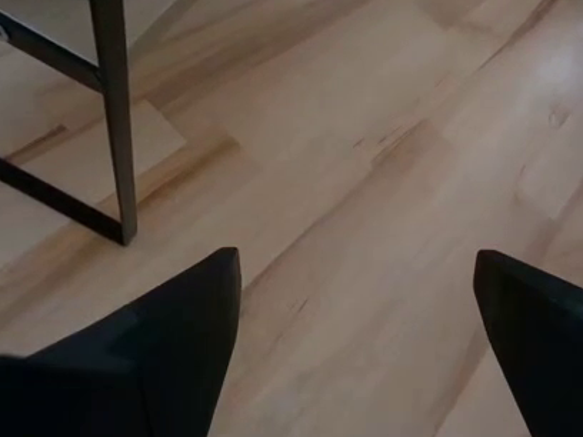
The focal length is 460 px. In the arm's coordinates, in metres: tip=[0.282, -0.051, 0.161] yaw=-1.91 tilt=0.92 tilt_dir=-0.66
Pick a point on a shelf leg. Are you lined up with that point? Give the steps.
Shelf leg: at (115, 117)
Going straight down, the gripper lands at: (219, 372)
Offset right in the image ≈ -0.067 m
Offset up in the image ≈ 0.061 m
Image right, in the arm's axes = (cos(yaw), sin(yaw)) = (cos(-1.91), sin(-1.91)) = (-0.333, -0.943)
Image up, in the arm's axes = (-sin(yaw), cos(yaw)) = (0.943, -0.333)
Move = offset right × image right + offset up × image up = -0.067 × (-0.333, -0.943) + 0.061 × (0.943, -0.333) = (0.080, 0.043) m
New position = tip + move = (0.282, -0.051) + (0.080, 0.043) = (0.362, -0.008) m
Length of the move = √(0.080² + 0.043²) = 0.091 m
Lined up (within 0.02 m)? 0.091 ≥ 0.02, so no
